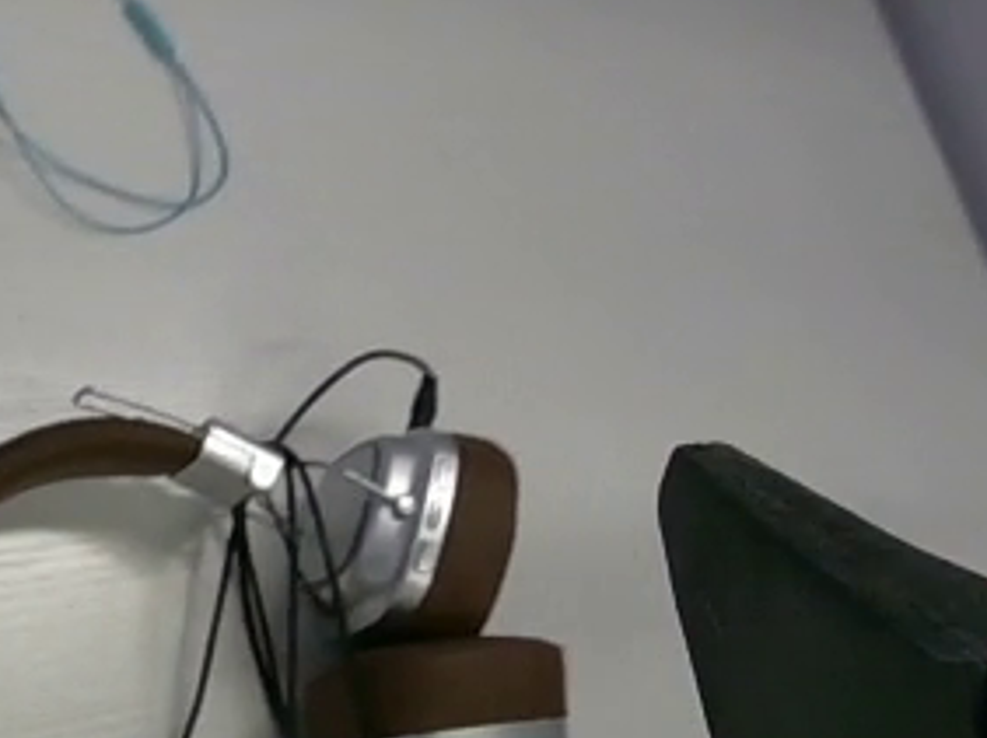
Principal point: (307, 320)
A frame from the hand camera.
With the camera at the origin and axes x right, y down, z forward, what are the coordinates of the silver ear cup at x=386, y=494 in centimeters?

2.3, 5.2, 40.7

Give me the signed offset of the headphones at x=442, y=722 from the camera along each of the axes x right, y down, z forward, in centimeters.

3.8, 11.2, 38.0

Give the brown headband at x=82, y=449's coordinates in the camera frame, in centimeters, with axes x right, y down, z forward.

-6.4, 3.7, 38.9

